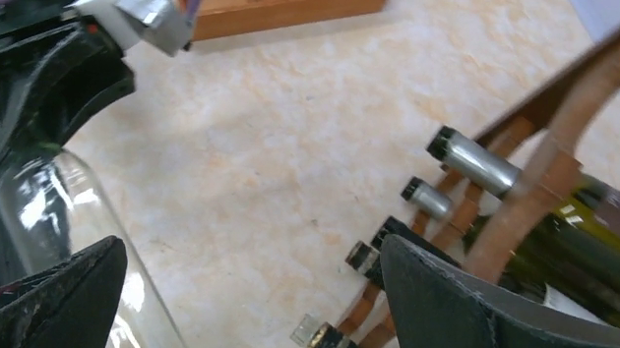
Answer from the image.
To put a marker next to the black cap at 437,148 on the side nearest the wine bottle at 616,239, should it go on the right or left of the black cap at 437,148 in the photo? right
Suppose the black cap at 437,148 is rotated so it points at the wine bottle at 616,239. Does it then point right or left in the camera's view? right
